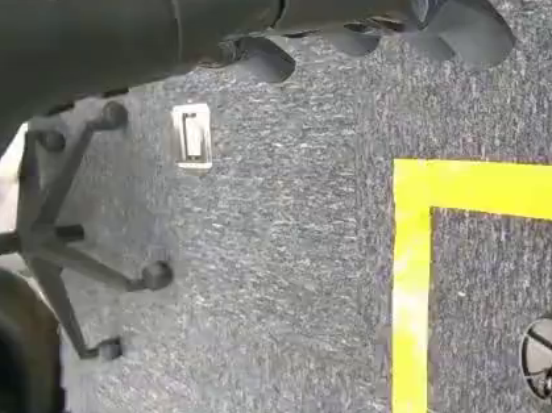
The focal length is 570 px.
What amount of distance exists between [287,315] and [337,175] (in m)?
0.199

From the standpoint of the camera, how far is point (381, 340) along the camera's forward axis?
0.618 metres

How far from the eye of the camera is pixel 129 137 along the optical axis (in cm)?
96.5

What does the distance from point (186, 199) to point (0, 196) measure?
0.390m

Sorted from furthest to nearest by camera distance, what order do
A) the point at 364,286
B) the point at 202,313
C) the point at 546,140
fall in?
1. the point at 202,313
2. the point at 364,286
3. the point at 546,140

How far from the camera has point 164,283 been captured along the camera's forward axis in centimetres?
91.4

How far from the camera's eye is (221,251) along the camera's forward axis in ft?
2.670

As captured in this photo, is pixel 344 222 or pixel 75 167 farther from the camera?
pixel 75 167

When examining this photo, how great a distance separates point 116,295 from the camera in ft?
3.382

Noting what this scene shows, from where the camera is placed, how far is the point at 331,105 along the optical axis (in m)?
0.650

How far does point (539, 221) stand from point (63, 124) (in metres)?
0.839

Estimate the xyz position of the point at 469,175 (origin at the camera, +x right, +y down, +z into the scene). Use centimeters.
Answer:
(18.7, -3.0, 52.5)

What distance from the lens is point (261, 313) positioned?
76.1 cm

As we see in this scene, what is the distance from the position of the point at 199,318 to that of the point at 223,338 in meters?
0.058

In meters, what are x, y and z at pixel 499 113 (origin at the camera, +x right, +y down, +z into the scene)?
(0.207, -0.086, 0.498)

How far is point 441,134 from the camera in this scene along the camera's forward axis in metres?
0.545

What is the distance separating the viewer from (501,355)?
0.508 metres

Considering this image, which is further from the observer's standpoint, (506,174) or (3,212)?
(3,212)

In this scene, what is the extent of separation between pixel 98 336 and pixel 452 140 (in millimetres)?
798

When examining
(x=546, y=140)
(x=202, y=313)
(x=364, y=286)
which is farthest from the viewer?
(x=202, y=313)

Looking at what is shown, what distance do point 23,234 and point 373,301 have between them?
0.620 m

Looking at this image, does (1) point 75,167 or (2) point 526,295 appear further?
(1) point 75,167

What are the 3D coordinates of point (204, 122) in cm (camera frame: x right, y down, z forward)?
(-9.5, -11.6, 82.1)
